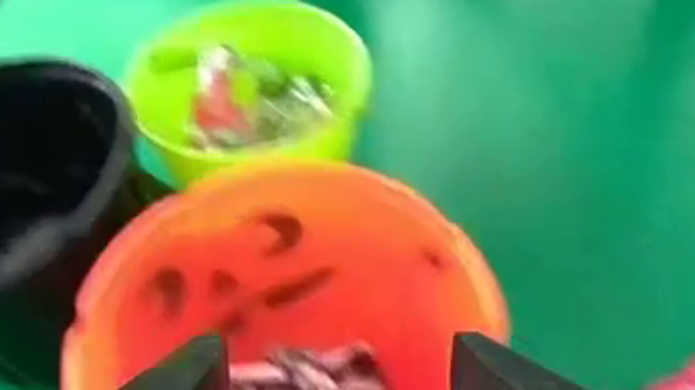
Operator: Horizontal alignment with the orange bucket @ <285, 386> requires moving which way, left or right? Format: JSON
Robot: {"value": "left"}
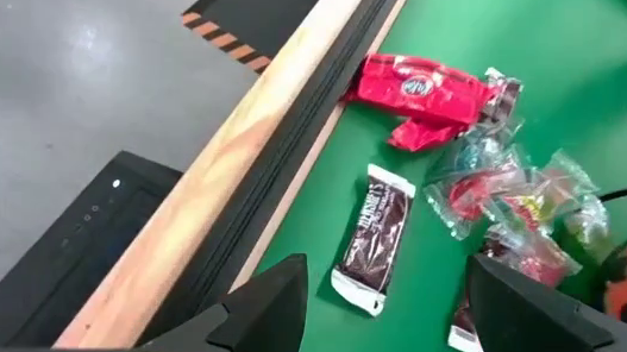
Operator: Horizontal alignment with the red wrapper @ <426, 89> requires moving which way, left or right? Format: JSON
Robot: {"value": "right"}
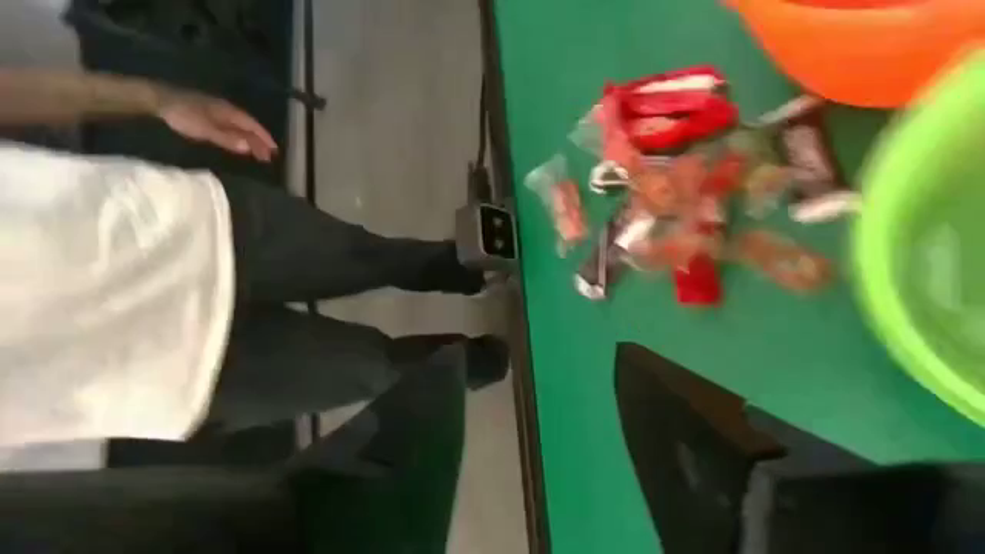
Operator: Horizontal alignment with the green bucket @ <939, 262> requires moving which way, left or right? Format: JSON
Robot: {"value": "right"}
